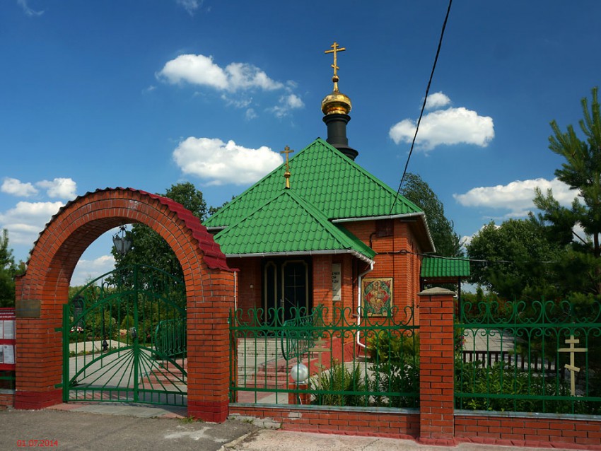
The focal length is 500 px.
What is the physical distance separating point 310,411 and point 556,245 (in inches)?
190

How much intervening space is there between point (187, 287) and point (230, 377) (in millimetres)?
1329

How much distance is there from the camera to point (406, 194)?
1502 inches

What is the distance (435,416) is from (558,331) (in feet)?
5.49

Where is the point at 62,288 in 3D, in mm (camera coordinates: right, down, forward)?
(-3663, 963, 7750)

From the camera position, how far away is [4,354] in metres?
7.55

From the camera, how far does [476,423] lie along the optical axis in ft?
18.7

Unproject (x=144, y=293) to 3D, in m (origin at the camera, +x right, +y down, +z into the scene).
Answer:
(-2.29, 0.99, 7.38)

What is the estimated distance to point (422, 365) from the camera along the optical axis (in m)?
5.77

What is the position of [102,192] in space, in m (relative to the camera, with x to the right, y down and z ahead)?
(-2.84, -0.47, 7.20)

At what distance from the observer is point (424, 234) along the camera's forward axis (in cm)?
1714

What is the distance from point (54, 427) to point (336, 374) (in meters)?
3.63

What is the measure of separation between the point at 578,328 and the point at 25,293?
7444 mm

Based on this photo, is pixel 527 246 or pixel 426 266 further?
pixel 527 246

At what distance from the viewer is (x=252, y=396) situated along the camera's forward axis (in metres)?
7.60

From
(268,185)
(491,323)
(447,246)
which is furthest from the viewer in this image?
(447,246)

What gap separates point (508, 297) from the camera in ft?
26.1

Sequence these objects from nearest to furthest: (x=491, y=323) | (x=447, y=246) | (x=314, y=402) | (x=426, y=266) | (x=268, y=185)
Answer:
(x=491, y=323) < (x=314, y=402) < (x=268, y=185) < (x=426, y=266) < (x=447, y=246)

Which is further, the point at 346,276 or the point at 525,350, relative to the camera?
the point at 346,276

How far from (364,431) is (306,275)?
7300 millimetres

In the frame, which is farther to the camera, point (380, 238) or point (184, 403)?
point (380, 238)

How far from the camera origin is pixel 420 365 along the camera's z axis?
581 cm

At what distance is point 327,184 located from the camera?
15.6m
